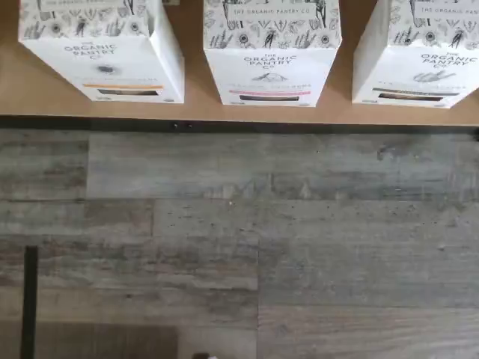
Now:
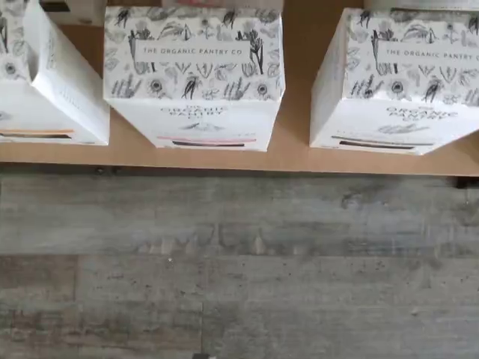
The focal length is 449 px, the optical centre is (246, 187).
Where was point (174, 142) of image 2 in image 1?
[240, 97]
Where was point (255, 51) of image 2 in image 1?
[320, 10]
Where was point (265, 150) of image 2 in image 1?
[314, 106]
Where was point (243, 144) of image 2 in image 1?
[298, 98]
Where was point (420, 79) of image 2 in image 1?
[448, 30]
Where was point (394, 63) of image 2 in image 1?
[428, 18]
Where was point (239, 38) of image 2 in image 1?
[308, 1]
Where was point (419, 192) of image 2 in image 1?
[446, 146]
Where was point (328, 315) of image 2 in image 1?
[366, 249]
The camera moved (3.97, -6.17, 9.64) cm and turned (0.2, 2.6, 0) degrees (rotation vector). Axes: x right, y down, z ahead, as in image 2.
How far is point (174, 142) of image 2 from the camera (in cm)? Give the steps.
Match in image 1: (240, 97)
Lens distortion: small
With the camera's turn undone = (240, 97) rotated by (-0.2, -2.6, 0) degrees = (220, 98)
Disparity in x = 220 − 174 = 46 px
Pixels from centre = 220 − 246 = -26 px
Depth = (focal length × move right − pixels from centre × move ahead) ÷ disparity = (449 × 3.97 − (-26) × 9.64) ÷ 46 = (1782.53 − (-250.64)) ÷ 46 = 2033.17 ÷ 46 = 44.2 cm
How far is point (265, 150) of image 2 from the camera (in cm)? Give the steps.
Match in image 1: (314, 106)
Lens distortion: small
With the camera's turn undone = (314, 106) rotated by (-0.2, -2.6, 0) degrees = (293, 108)
Disparity in y = 108 − 150 = -42 px
Pixels from centre = 108 − 187 = -79 px
Depth = (focal length × move down − pixels from centre × move ahead) ÷ disparity = (449 × (-6.17) − (-79) × 9.64) ÷ (-42) = (-2770.33 − (-761.56)) ÷ (-42) = -2008.77 ÷ (-42) = 47.8 cm
